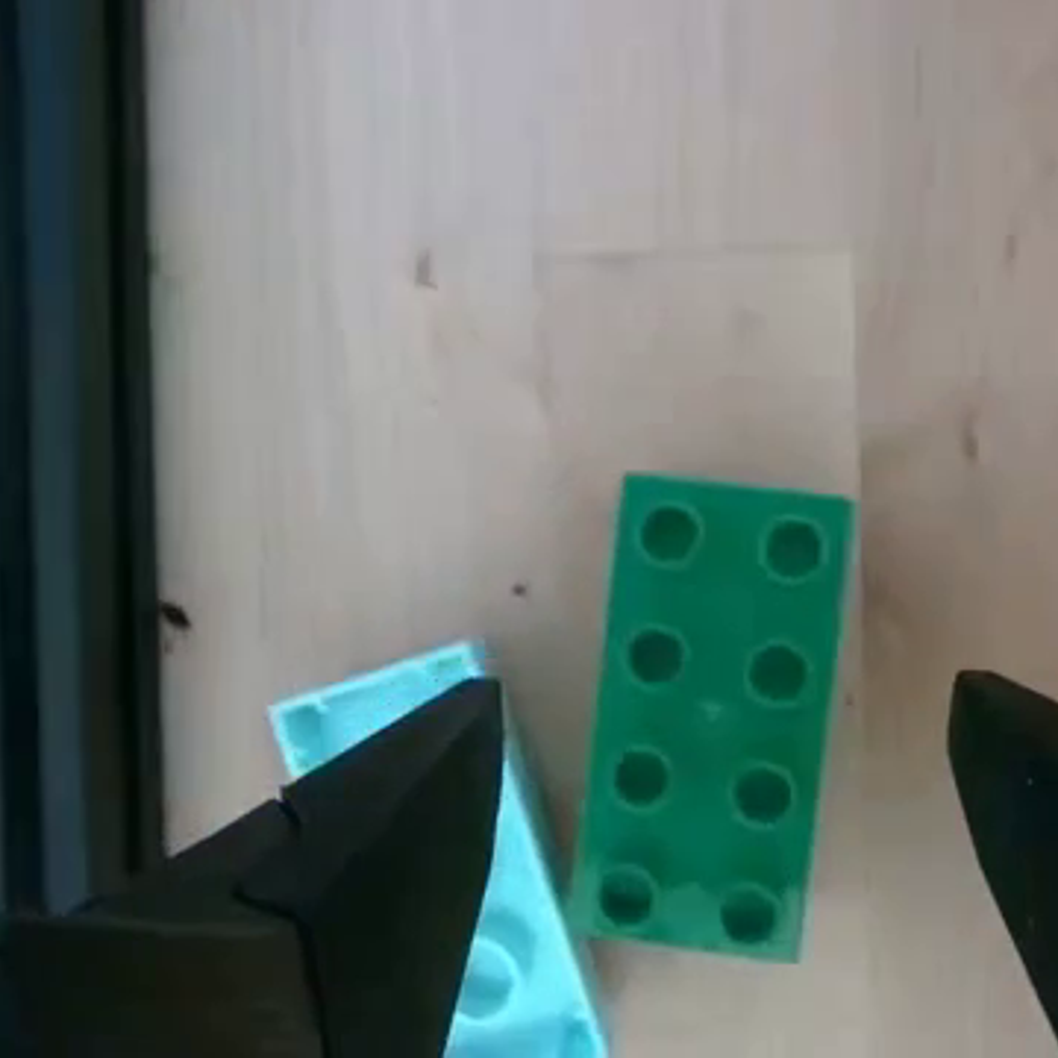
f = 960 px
Q: the green brick located at <712, 715> how wide
Roughly is fine. Reply in plain English.
A: My estimate is 3 centimeters.
Q: Length of the green brick located at <712, 715> (longest side)? Roughly is fine. Reply in plain English.
A: Around 6 centimeters long.
Q: Distance of the green brick located at <712, 715> from the lens? Roughly is fine. Reply in plain English.
A: Somewhere near 12 centimeters.
Q: Please report the distance between the lens and the turquoise brick located at <524, 936>. Roughly is fine. Reply in plain English.
A: Maybe 13 centimeters.
